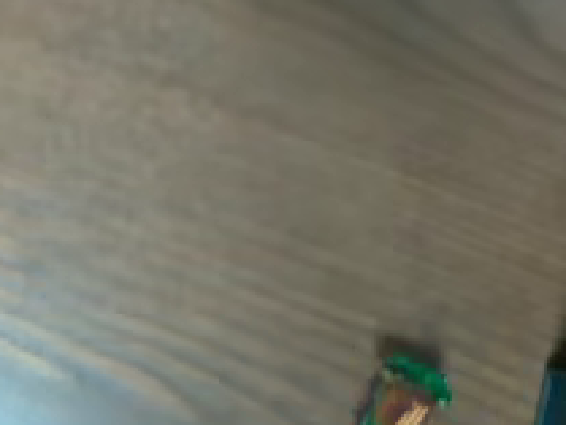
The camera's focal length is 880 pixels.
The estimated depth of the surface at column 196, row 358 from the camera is 42.1 cm.
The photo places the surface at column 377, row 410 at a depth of 41.9 cm.
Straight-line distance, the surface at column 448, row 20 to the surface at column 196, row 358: 21.3 cm.
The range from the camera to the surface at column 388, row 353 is 44.0 cm.
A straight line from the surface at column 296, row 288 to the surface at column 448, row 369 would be 8.5 cm long.
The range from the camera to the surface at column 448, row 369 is 44.6 cm.
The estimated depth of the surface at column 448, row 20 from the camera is 45.6 cm.
